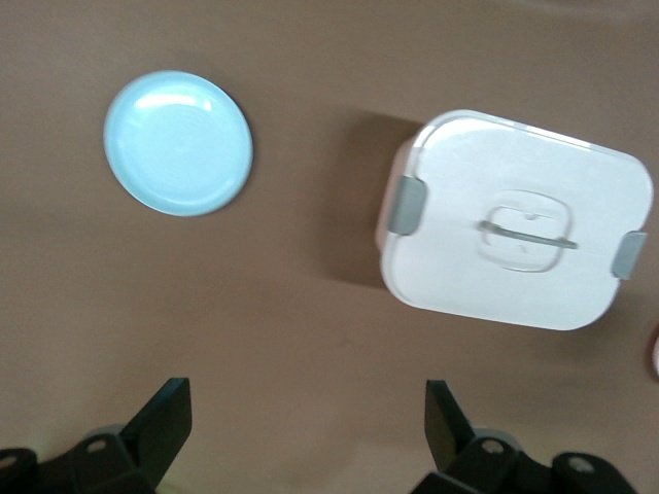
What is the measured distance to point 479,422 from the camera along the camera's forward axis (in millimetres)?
746

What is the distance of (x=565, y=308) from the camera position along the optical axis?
0.523 meters

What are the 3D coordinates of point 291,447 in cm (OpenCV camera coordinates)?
(-7.2, 34.4, 69.8)

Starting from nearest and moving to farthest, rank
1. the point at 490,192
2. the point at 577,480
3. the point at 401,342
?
the point at 577,480, the point at 490,192, the point at 401,342

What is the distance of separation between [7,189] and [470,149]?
59.4 cm

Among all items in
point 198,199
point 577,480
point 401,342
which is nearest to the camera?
point 577,480

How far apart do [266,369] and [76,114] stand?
1.499 ft

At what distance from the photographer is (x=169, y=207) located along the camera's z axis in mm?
552

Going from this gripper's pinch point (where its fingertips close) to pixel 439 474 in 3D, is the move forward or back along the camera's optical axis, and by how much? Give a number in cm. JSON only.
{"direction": "back", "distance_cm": 7.7}

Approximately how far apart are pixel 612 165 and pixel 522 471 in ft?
1.644

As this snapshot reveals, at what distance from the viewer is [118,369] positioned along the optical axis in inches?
24.23

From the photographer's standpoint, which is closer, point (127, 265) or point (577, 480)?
point (577, 480)

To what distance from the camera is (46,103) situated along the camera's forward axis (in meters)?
0.509

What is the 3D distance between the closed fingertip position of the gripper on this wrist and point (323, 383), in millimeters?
535

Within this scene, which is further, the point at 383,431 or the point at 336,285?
the point at 383,431

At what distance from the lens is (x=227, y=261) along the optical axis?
0.597m

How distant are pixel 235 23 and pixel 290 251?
1.045 ft

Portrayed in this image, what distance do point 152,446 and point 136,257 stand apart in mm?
513

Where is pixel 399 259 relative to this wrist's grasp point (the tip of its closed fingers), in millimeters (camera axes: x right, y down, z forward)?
(88, -52, 306)

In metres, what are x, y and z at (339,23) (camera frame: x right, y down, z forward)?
(0.009, -0.309, 0.536)

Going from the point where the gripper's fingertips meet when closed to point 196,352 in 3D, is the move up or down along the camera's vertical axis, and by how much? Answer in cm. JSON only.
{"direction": "down", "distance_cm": 9.7}

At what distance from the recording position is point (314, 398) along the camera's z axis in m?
0.680

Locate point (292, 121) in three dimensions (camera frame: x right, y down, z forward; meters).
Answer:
(-0.056, -0.182, 0.560)

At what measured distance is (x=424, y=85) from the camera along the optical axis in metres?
0.574

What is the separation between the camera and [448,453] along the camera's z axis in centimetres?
11.9

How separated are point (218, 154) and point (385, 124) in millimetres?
242

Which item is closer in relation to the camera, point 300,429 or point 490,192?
point 490,192
